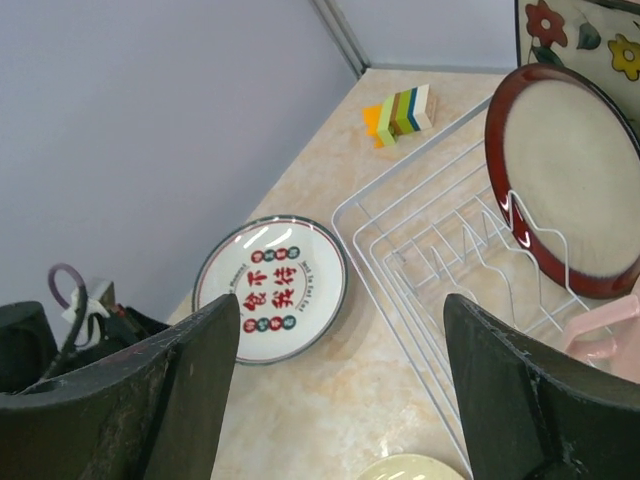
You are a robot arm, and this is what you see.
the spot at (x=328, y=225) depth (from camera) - 638 mm
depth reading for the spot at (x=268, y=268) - 565 mm
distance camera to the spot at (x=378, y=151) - 672 mm
